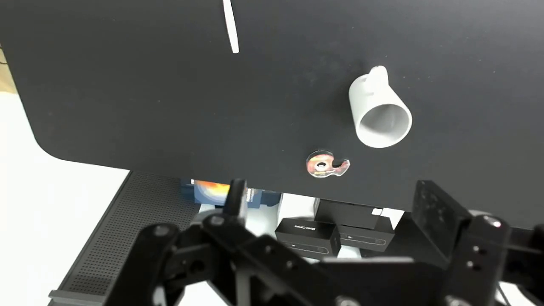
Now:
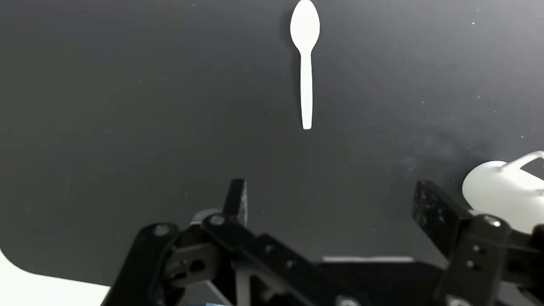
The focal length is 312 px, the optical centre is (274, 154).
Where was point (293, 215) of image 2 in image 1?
[235, 115]
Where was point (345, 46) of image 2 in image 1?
out of view
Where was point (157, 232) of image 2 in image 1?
on the gripper
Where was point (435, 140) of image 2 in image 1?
[326, 59]
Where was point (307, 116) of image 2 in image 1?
[235, 43]
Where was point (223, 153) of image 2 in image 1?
[180, 71]
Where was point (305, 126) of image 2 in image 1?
[234, 50]
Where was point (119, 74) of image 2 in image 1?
[98, 14]
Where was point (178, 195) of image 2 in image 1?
[153, 102]
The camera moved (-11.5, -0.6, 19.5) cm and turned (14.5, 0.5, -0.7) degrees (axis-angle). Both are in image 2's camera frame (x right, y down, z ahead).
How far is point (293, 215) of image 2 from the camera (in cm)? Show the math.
Match in image 1: (235, 115)
Lens distortion: small
With the camera's turn undone = (235, 115) rotated by (-14.5, -0.5, 0.7) degrees = (232, 194)
Parallax in x = 232 - 293 = -61 px
Pixels from centre = 232 - 274 = -42 px
Depth = (focal length * move right - pixels from centre * move ahead) / parallax = (312 * (-11.5) - (-42) * 19.5) / (-61) = (-3588 - (-819)) / (-61) = -2769 / (-61) = 45.4 cm
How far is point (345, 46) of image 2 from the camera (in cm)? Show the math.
Match in image 1: out of view, so can't triangulate
Depth ~ 35.8 cm
